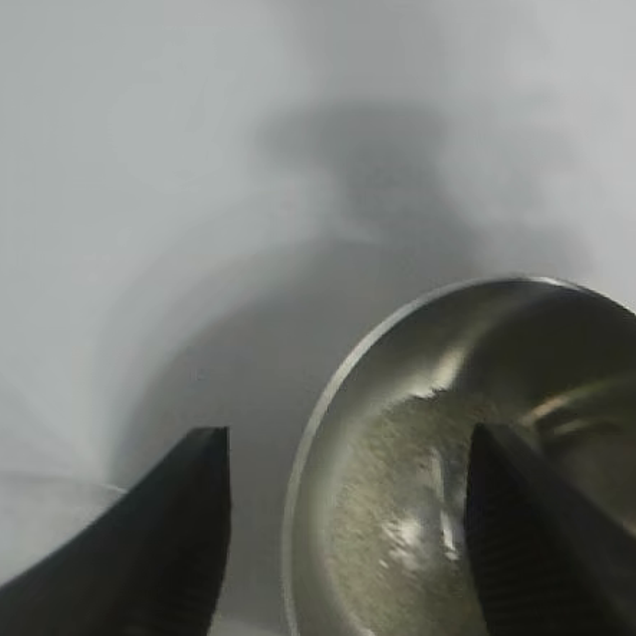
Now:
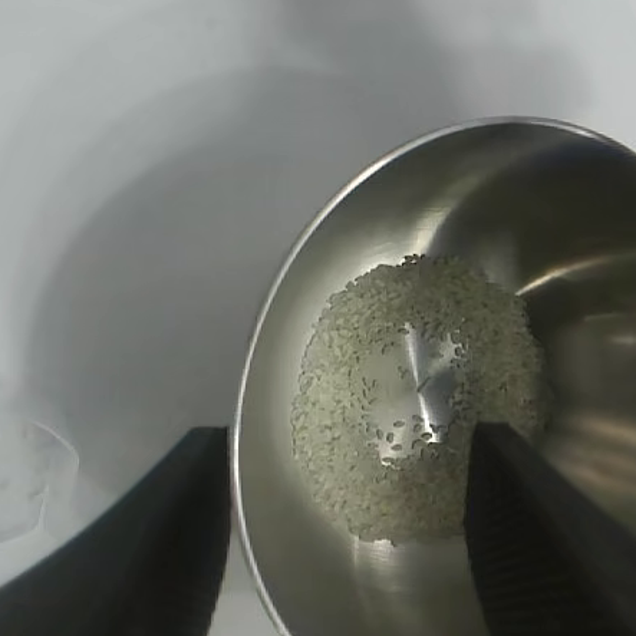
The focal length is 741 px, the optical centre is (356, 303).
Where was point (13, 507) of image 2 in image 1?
hidden
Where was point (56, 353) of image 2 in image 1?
hidden
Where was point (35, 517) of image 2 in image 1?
hidden
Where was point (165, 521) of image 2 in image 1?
on the gripper
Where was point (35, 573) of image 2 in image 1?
on the gripper
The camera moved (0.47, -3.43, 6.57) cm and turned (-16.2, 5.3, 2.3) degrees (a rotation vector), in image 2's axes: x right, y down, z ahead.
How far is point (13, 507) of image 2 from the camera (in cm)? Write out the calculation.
Match in image 1: hidden, so can't triangulate
Estimated depth ≈ 28.7 cm
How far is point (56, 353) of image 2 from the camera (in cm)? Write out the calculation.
Match in image 1: hidden, so can't triangulate
Estimated depth ≈ 29.5 cm
